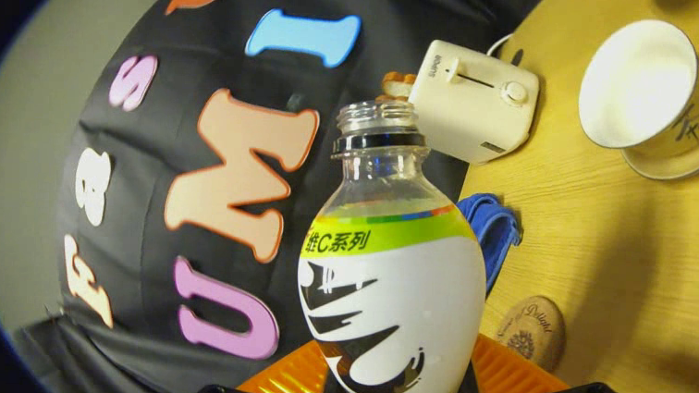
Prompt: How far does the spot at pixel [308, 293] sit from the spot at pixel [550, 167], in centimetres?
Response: About 29.6 cm, straight-line.

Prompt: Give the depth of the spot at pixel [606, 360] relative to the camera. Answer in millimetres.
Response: That's 98 mm.

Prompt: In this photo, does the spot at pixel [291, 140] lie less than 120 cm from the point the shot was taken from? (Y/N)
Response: Y.

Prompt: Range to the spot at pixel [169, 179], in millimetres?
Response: Looks like 657 mm.

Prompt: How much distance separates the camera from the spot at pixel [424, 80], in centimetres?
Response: I'd say 33.0 cm.

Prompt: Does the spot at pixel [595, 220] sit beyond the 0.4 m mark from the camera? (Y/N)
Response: N.

